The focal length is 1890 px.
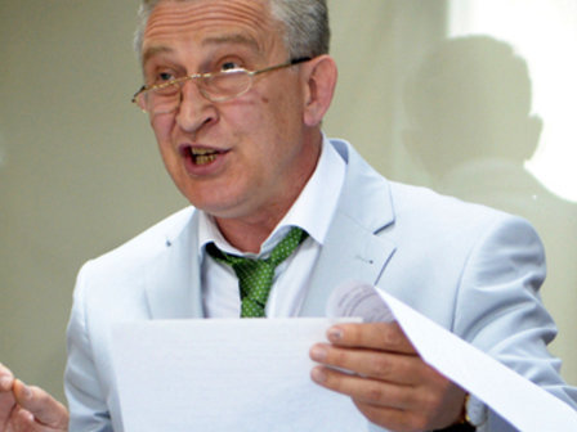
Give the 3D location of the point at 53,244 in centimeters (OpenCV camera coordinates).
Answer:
(-67, 8, 543)

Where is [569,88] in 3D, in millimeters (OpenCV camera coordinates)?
(767, -349, 5152)

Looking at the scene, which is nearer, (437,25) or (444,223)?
(444,223)

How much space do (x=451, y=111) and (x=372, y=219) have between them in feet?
7.37

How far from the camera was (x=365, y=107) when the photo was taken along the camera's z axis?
209 inches

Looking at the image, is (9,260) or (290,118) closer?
(290,118)

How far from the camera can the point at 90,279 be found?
3.31 metres

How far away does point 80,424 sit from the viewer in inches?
125

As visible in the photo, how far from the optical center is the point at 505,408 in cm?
178

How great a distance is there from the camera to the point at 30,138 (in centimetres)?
540

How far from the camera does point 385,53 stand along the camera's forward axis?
5303 mm

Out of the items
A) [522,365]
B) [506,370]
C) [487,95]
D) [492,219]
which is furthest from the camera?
[487,95]

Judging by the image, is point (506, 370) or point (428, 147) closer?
point (506, 370)

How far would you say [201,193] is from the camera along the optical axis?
9.16ft

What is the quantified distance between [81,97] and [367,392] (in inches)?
142

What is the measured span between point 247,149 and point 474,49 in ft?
8.16

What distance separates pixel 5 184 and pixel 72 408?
7.32 ft

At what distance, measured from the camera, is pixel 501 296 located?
266 centimetres

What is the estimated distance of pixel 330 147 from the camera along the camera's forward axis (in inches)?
128

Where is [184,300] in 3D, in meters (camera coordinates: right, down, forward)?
(-0.17, 0.14, 3.05)

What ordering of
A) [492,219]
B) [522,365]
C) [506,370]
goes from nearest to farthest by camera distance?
[506,370], [522,365], [492,219]

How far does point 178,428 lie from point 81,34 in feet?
11.5

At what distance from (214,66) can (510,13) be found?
2.51 m
